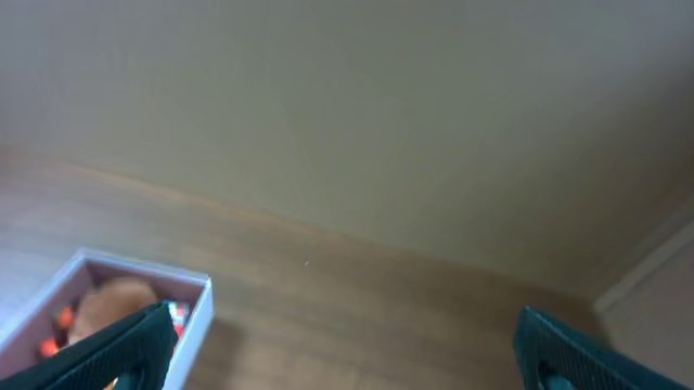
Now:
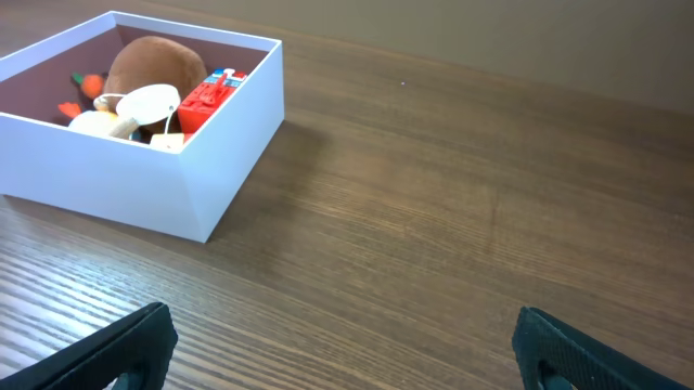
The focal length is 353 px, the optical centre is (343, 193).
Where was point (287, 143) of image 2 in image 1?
[215, 342]
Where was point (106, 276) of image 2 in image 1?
out of view
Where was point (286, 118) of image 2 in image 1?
[215, 315]
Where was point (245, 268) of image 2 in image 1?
out of view
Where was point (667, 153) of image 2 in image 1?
[480, 320]
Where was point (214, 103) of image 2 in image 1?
hidden
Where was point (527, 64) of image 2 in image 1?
[399, 240]
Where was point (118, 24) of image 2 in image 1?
[87, 261]
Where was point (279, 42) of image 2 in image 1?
[209, 281]
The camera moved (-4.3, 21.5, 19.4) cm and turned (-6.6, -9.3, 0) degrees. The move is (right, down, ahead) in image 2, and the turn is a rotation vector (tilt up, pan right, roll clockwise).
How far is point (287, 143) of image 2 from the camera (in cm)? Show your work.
Same point in image 1: (215, 342)
Lens distortion: small
Without the rotation = (215, 342) rotated by (6.6, 9.3, 0) degrees = (280, 291)
Parallax in y = 291 − 143 = 148 px
Pixels from centre = 291 − 193 = 98 px
Depth = (focal length × move down − pixels from centre × move ahead) / parallax = (353 × 21.5 − 98 × 19.4) / 148 = (7589.5 − 1901.2) / 148 = 5688.3 / 148 = 38.4 cm
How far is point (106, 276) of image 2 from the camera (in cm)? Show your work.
Same point in image 1: out of view, so can't triangulate
Estimated depth ≈ 25.0 cm
